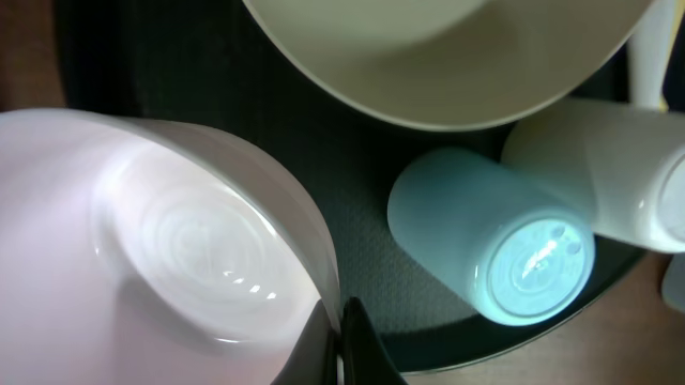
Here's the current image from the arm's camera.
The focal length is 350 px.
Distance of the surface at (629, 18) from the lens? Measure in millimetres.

Close to 164 mm.

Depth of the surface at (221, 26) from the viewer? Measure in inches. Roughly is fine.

Maybe 7 in.

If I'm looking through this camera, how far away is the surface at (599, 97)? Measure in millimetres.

222 mm or so.

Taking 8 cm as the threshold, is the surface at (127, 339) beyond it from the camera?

yes

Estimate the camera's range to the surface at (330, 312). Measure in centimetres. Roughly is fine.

Roughly 8 cm.

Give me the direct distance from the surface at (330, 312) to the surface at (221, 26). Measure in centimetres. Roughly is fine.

Roughly 16 cm.

